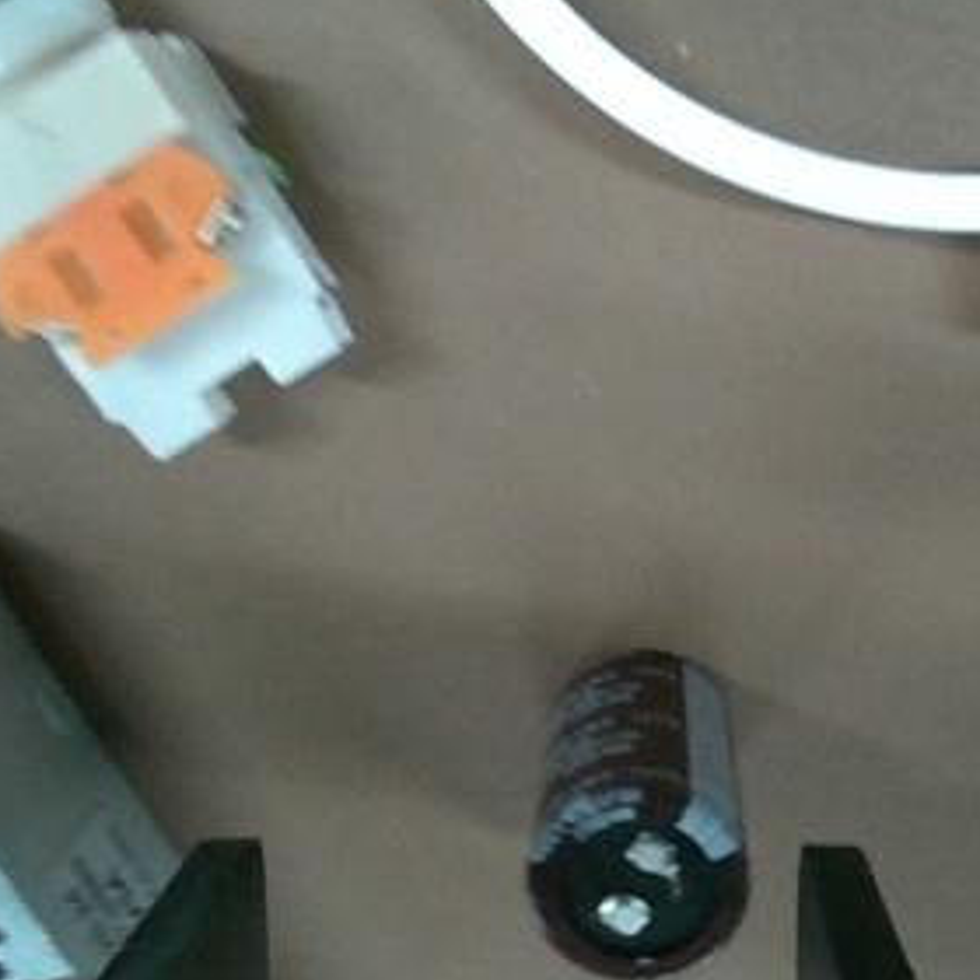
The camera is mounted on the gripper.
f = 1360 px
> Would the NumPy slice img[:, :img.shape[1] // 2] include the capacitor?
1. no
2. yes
1
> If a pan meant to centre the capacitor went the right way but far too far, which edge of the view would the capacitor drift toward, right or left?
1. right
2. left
2
